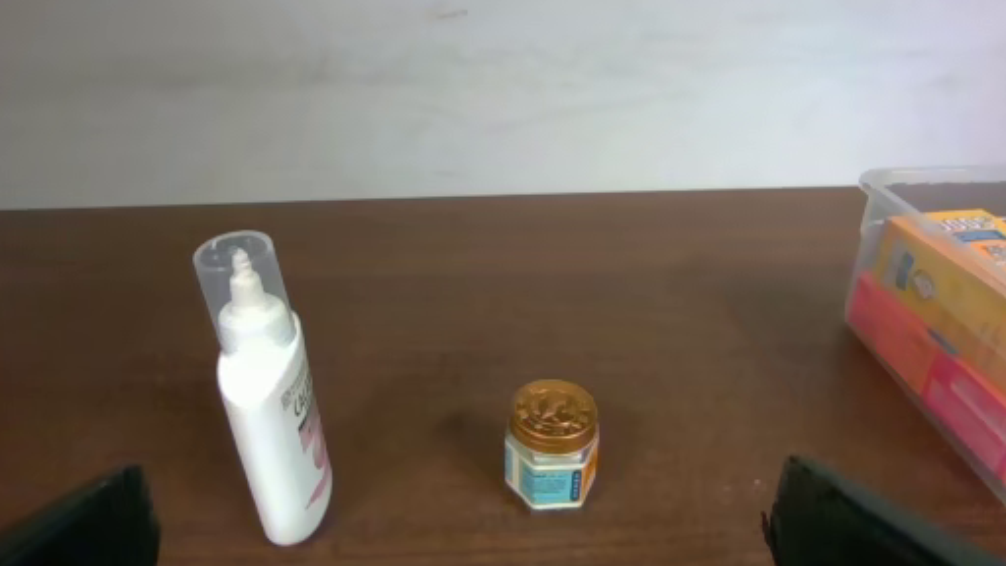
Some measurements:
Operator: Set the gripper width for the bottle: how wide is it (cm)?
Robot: approx. 3.4 cm
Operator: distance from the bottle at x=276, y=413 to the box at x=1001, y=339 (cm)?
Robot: approx. 32.7 cm
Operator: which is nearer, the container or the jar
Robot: the jar
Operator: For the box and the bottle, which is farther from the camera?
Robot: the box
